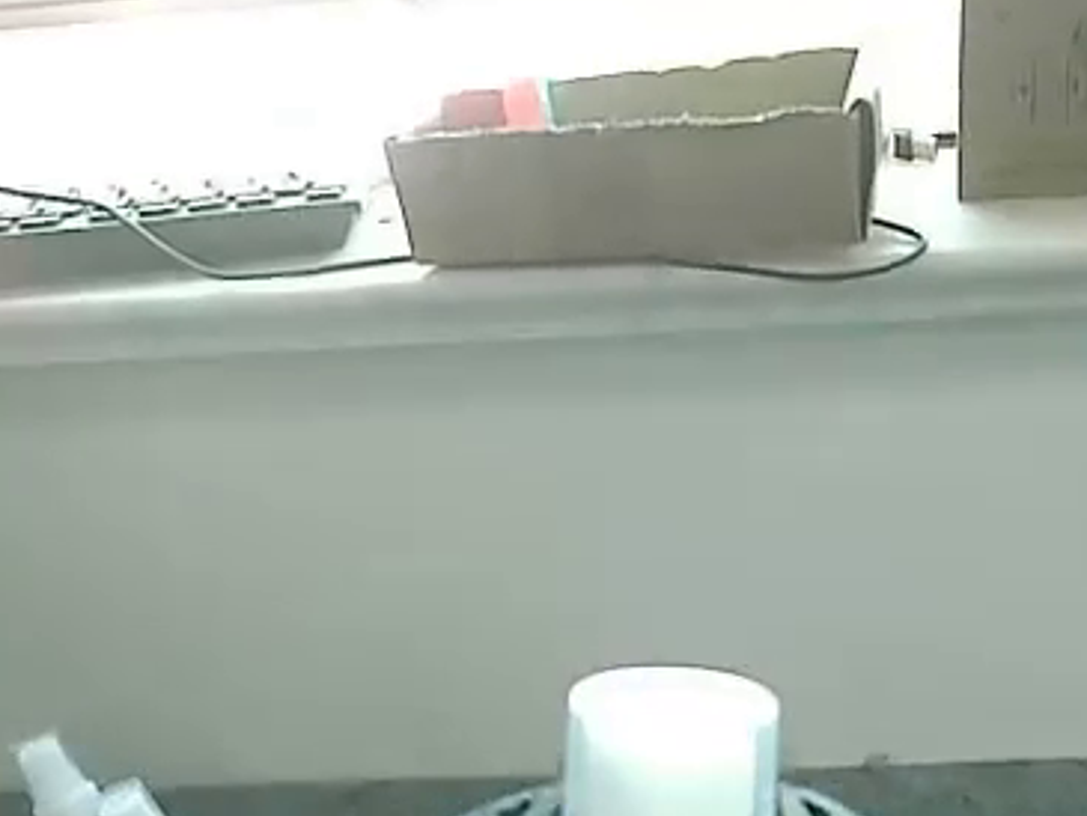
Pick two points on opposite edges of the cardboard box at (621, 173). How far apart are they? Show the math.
Real size ≈ 18.3 cm
Edge pixels: (399, 201), (878, 142)
Size in the image = √((878 − 399)² + (201 − 142)²) = 483 px
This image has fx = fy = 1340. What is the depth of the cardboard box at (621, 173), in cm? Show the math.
Distance = focal length × real size / size in the image = 1340 × 18.3 / 483 = 50.8 cm
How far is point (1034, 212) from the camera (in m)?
0.525
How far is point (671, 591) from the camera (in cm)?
61.4
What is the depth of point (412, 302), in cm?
52.4
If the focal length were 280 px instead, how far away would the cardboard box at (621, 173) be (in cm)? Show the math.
Distance = focal length × real size / size in the image = 280 × 18.3 / 483 = 10.6 cm
